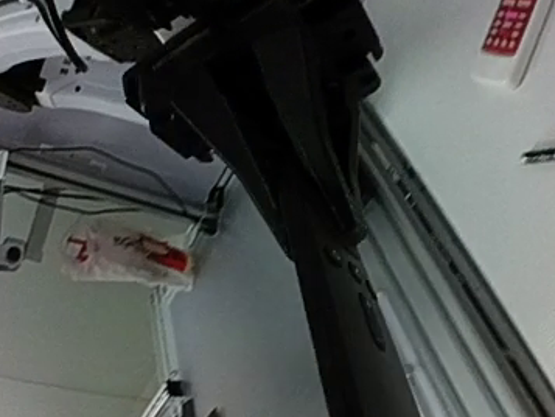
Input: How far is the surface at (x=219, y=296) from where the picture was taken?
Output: 79.0 centimetres
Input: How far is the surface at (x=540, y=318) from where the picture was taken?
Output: 35.6 centimetres
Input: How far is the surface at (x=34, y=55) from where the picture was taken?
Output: 39.5 centimetres
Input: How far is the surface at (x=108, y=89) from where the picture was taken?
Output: 50.0 centimetres
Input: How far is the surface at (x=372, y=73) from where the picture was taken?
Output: 22.0 centimetres
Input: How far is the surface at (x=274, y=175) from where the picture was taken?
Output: 17.7 centimetres
